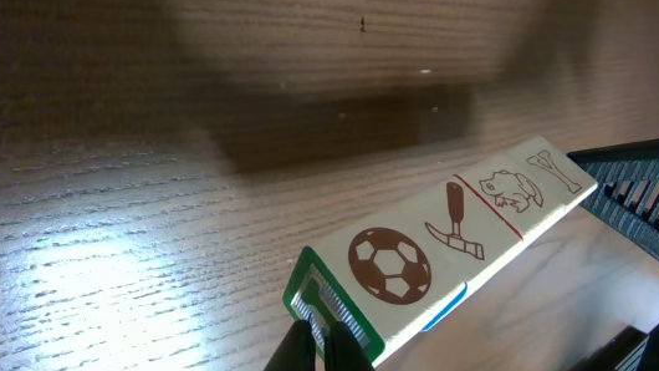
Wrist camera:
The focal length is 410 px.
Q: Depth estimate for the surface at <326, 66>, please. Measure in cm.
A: 13.9 cm
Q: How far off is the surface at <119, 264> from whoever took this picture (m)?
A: 0.117 m
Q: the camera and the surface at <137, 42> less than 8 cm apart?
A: no
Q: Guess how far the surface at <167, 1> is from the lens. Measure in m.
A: 0.105 m
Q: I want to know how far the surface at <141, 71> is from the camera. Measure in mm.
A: 106 mm
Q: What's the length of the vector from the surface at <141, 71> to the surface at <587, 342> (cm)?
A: 50.0 cm
